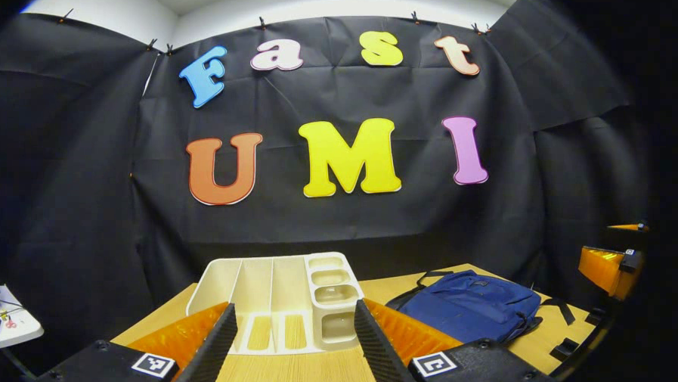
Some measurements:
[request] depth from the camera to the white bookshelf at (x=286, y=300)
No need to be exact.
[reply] Around 55 cm.
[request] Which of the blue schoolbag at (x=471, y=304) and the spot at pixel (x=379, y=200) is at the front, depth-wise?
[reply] The blue schoolbag at (x=471, y=304).
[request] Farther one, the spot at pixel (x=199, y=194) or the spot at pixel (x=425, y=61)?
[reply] The spot at pixel (x=425, y=61).
